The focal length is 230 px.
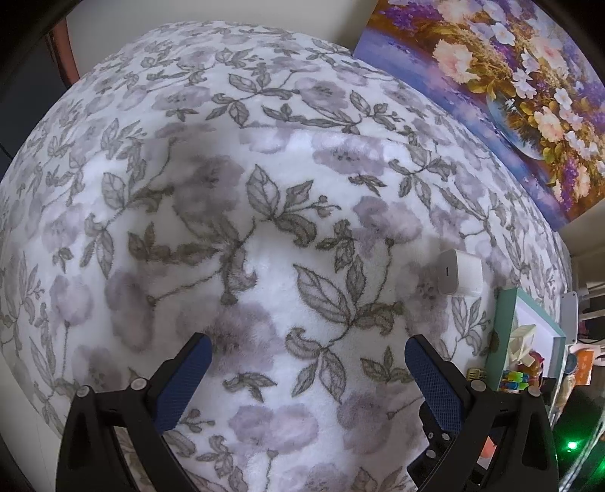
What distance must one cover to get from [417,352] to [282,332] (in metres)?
0.09

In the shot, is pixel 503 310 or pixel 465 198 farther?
pixel 465 198

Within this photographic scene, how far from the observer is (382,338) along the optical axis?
171mm

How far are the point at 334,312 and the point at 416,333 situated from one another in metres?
0.08

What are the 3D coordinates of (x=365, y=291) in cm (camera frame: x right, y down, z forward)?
(4.6, 2.0, 17.7)

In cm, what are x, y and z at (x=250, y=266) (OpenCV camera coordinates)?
(-4.0, 0.0, 16.3)

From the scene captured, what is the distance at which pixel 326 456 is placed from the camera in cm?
14.0

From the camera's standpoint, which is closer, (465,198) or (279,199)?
(279,199)

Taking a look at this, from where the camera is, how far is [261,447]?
0.13 meters

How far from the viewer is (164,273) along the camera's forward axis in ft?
0.48

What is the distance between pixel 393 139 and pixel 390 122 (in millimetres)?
34

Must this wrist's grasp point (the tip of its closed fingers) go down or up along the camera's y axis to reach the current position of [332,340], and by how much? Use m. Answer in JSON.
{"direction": "down", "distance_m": 0.020}

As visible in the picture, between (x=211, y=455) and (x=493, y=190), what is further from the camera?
(x=493, y=190)

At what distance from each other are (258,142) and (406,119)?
7.98 inches

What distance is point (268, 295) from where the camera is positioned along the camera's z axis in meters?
0.16

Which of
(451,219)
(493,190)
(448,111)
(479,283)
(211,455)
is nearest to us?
(211,455)

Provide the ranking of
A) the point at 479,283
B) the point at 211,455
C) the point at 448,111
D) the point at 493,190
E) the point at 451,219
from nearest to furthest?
the point at 211,455, the point at 479,283, the point at 451,219, the point at 493,190, the point at 448,111

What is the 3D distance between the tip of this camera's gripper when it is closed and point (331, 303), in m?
0.04

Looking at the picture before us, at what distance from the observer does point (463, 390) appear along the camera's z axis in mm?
61

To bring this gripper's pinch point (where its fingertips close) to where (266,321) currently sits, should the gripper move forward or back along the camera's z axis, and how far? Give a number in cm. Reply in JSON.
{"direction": "forward", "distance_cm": 2.6}

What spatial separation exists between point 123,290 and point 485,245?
0.37 m

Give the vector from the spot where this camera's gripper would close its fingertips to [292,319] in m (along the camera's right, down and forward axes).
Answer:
(-0.010, 0.003, 0.031)

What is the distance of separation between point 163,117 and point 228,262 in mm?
184

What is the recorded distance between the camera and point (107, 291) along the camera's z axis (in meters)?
0.13

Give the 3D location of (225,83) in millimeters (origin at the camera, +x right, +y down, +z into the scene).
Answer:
(-96, -218, 201)

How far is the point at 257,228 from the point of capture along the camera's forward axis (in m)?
0.17

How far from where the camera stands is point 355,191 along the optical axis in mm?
196
